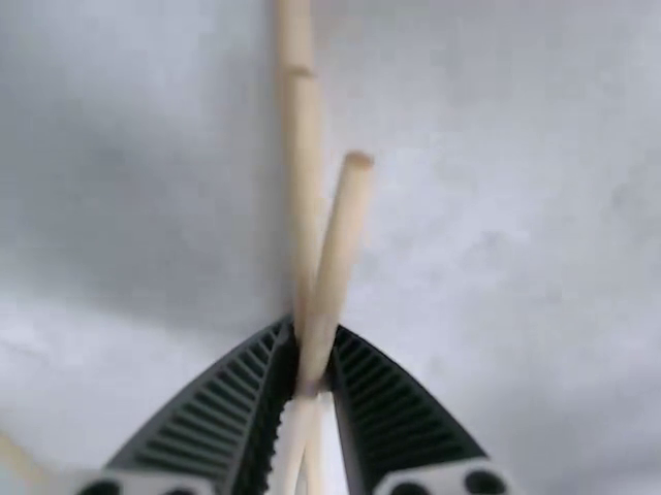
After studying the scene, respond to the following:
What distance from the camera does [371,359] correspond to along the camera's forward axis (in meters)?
0.11

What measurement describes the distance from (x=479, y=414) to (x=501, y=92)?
0.411 feet

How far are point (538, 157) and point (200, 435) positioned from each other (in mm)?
81

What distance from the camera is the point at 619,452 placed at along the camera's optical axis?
0.19 m

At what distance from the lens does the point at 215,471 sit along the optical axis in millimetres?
83

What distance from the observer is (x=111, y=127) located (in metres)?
0.08

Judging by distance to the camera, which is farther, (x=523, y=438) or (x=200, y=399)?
(x=523, y=438)

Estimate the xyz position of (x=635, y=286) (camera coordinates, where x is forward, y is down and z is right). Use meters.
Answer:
(0.113, 0.011, 0.076)

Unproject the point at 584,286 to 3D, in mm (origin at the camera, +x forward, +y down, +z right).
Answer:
(114, 11, 64)

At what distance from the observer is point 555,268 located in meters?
0.11

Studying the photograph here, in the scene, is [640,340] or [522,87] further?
[640,340]

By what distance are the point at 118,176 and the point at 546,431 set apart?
17.3 cm

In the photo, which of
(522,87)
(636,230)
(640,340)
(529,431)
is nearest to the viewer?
(522,87)

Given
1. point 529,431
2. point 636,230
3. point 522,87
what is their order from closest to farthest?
point 522,87 → point 636,230 → point 529,431

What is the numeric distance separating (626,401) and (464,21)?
150mm

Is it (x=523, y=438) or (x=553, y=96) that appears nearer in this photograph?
(x=553, y=96)

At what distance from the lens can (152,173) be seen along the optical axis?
0.09m

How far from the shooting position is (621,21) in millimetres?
67

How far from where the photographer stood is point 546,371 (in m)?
0.14

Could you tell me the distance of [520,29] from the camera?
2.70 inches

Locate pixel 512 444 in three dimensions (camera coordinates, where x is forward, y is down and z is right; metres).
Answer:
(0.185, 0.080, 0.076)

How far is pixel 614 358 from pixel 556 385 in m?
0.02

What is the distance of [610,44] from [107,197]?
0.09m
